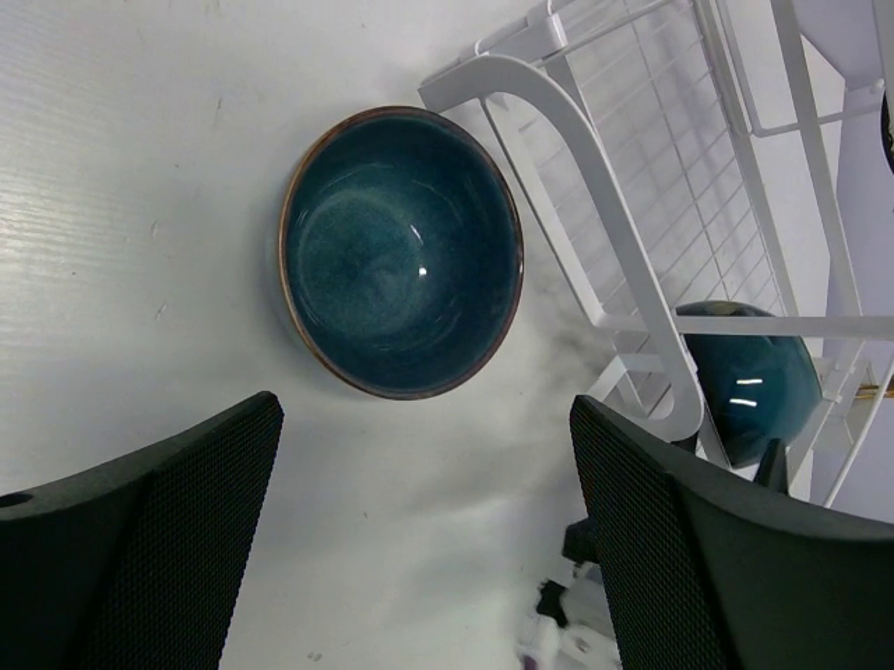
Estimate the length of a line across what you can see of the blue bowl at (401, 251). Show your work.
Real size: about 13.8 cm
Edges: (400, 108), (400, 398)
Size in the image = 398 - 108 = 290 px
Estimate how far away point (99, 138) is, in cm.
24.0
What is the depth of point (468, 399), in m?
0.38
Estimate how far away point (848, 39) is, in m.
0.65
